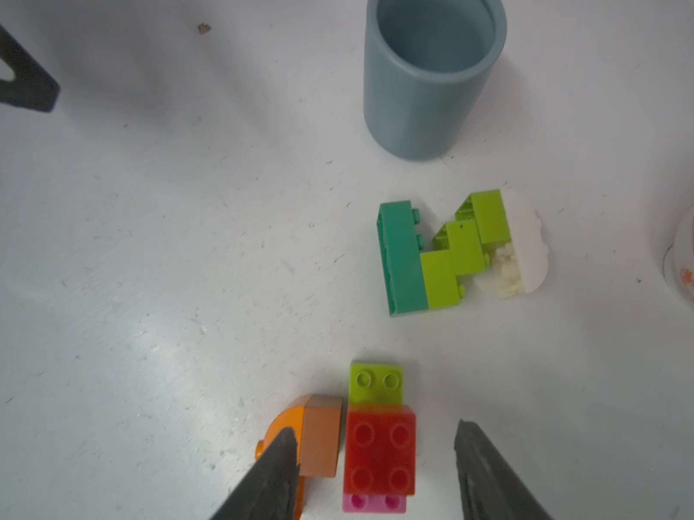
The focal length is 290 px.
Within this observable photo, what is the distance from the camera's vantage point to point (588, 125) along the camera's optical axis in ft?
0.75

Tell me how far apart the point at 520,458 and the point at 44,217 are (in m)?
0.34

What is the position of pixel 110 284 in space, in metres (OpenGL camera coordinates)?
(-0.151, -0.015, -0.192)

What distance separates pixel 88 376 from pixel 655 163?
0.42 m

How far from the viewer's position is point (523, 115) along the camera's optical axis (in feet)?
0.75

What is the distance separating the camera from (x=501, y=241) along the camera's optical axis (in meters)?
0.17

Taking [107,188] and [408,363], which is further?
[107,188]

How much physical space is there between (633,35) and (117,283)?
447 mm

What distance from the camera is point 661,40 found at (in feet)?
0.82

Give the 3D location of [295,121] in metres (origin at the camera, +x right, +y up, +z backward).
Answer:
(-0.037, 0.096, -0.222)

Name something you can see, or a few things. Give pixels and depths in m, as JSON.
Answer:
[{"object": "red brick", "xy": [380, 450], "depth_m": 0.125}]

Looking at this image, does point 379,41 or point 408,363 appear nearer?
point 379,41

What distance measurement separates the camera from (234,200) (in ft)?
0.68

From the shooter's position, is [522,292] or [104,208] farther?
[104,208]

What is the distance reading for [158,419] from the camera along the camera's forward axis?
0.573 ft

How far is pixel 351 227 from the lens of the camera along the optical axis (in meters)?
0.20

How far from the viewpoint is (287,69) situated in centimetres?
23.2

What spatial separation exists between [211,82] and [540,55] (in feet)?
0.87
